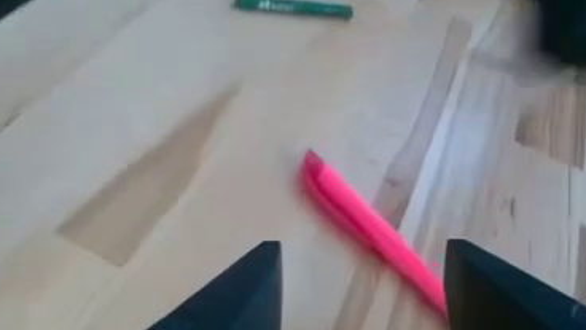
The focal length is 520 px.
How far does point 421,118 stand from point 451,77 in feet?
0.155

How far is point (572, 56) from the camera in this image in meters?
0.119

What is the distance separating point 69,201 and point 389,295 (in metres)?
0.138

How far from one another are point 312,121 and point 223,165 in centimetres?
5.6

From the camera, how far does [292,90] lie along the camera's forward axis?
0.282 metres

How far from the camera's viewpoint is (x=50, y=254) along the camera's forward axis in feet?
0.658

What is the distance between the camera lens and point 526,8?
0.387 metres

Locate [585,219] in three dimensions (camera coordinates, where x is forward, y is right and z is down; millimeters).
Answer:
(265, 154, 29)

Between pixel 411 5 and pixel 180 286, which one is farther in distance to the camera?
pixel 411 5

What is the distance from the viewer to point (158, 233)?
21.4 cm

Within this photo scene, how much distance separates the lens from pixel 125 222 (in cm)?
21.5

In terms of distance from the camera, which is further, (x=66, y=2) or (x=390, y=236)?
(x=66, y=2)

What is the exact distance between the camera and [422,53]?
1.069ft

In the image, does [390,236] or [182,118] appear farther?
[182,118]

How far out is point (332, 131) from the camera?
269mm

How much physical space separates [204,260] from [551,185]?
190mm

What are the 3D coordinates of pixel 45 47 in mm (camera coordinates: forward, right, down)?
(267, -125, -60)

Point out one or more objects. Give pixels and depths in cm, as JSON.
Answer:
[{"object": "pink pen", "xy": [373, 230], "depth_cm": 22.8}]
